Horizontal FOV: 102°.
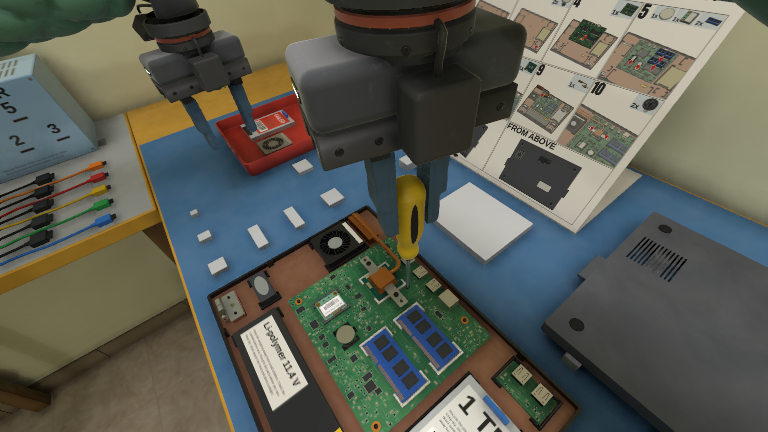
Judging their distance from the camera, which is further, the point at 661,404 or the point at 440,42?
the point at 661,404

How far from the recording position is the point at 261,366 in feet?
1.049

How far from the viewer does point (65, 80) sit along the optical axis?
0.705 meters

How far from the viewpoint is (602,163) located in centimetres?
40.2

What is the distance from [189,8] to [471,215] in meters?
0.428

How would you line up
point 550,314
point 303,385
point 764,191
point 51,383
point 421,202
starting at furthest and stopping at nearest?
point 51,383, point 764,191, point 550,314, point 303,385, point 421,202

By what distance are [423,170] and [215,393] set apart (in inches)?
48.44

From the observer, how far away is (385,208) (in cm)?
20.8

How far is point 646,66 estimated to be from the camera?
1.196ft

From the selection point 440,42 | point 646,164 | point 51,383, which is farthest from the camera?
point 51,383

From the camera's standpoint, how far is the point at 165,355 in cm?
117.0

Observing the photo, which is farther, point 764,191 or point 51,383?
point 51,383

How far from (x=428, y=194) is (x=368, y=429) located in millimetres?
224

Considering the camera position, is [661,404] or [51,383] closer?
[661,404]

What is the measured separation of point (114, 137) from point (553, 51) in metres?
0.902

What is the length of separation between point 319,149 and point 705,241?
487 millimetres

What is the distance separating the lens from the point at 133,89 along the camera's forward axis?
785mm

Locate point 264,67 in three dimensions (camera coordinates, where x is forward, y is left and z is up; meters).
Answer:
(0.941, 0.363, 0.451)

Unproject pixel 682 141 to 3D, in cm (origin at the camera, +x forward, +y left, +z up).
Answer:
(45.6, -43.9, 11.0)

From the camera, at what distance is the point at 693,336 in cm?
30.6

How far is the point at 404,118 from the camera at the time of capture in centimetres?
13.8

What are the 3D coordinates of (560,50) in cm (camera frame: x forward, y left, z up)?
(42.8, -24.4, 22.8)

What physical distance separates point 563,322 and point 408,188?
24.3 centimetres
